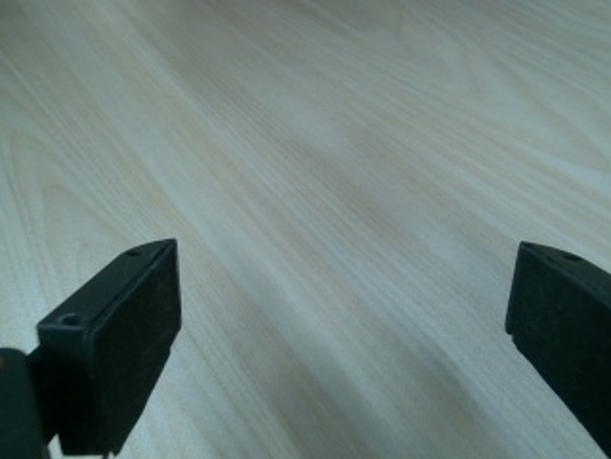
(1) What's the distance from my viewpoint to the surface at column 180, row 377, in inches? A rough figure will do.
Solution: 5 inches
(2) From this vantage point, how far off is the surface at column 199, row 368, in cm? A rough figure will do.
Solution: 13 centimeters
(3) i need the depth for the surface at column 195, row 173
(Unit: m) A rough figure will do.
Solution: 0.17 meters
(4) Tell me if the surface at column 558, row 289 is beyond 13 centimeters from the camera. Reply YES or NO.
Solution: NO
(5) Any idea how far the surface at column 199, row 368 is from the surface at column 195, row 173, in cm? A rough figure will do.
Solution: 8 centimeters
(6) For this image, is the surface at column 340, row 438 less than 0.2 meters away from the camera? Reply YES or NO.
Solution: YES
